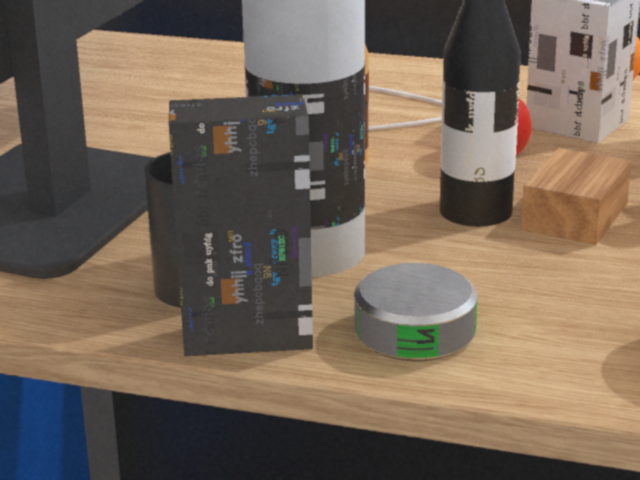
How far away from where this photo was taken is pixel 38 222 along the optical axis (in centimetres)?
114.4

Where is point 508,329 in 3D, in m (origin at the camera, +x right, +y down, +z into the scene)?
(0.132, 0.063, 1.002)

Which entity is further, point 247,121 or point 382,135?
point 382,135

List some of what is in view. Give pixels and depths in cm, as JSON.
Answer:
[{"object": "can", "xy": [415, 311], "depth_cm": 95.6}, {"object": "box", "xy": [242, 223], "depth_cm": 93.3}]

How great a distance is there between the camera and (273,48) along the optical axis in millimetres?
999

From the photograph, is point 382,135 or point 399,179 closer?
point 399,179

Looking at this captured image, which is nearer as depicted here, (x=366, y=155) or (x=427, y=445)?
(x=366, y=155)

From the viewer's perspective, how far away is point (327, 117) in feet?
3.347

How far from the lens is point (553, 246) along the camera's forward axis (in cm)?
111.5

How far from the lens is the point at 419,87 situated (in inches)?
56.35

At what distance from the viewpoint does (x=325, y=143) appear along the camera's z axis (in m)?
1.029

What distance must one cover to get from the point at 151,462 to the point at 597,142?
3.251 ft

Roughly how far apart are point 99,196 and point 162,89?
0.909 ft

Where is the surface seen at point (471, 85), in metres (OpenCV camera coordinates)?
(0.116, -0.119, 1.095)

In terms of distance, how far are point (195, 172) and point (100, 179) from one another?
32.2cm

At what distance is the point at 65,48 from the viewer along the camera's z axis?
112.5 centimetres

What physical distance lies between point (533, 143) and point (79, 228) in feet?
1.401

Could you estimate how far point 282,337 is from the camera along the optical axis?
38.36 inches
